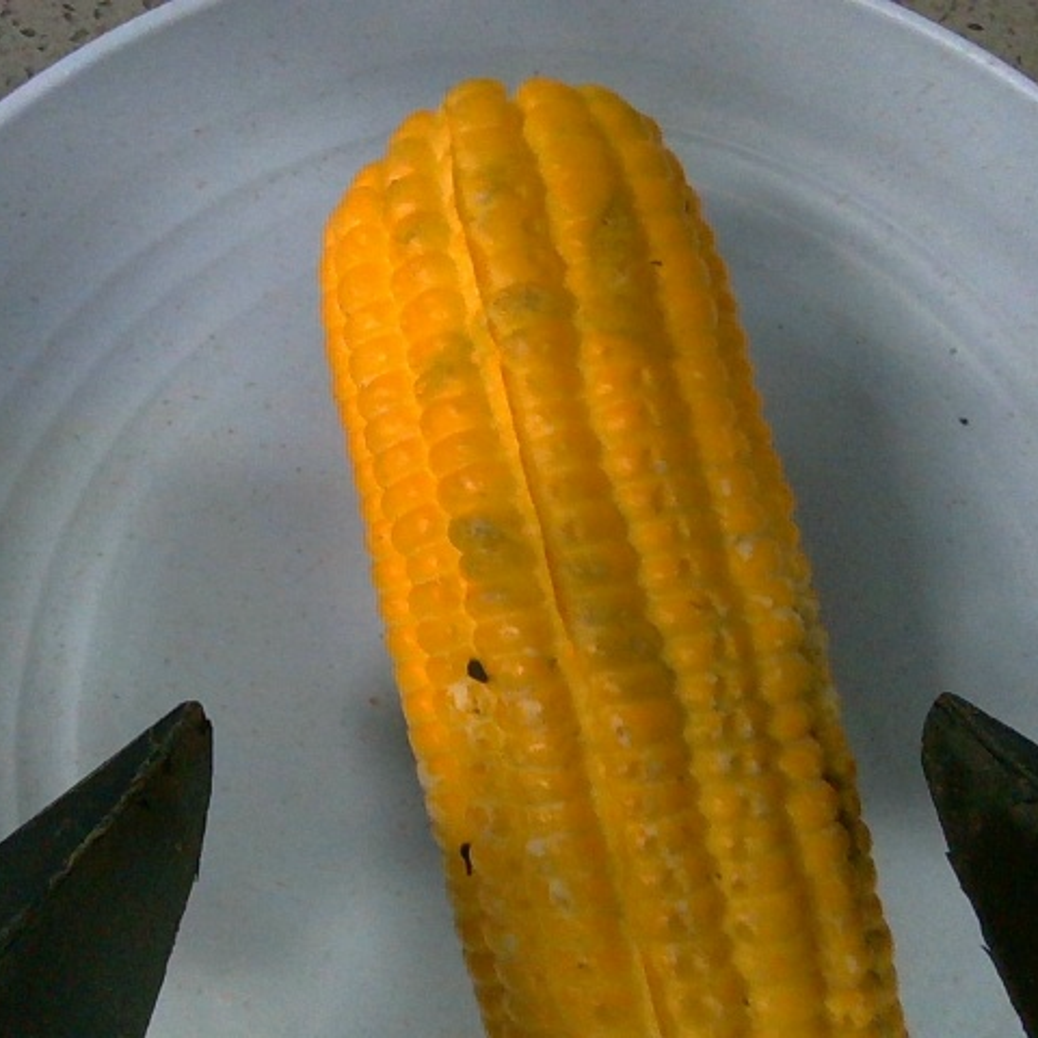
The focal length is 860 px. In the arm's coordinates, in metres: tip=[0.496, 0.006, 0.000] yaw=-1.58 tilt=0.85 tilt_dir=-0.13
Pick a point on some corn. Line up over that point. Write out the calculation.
Corn: at (580, 543)
Spot straight below the gripper: (561, 722)
Error right in the image ≈ -0.003 m
Error up in the image ≈ 0.015 m
Image right, in the arm's axes = (cos(yaw), sin(yaw)) = (cos(-1.58), sin(-1.58)) = (-0.009, -1.000)
Image up, in the arm's axes = (-sin(yaw), cos(yaw)) = (1.000, -0.009)
Move = error right × image right + error up × image up = -0.003 × (-0.009, -1.000) + 0.015 × (1.000, -0.009) = (0.015, 0.003) m
Target = tip + move = (0.496, 0.006) + (0.015, 0.003) = (0.511, 0.009) m
Length of the move = √(0.015² + 0.003²) = 0.015 m
Lined up before moving (within 0.02 m)? 0.015 < 0.02, so yes
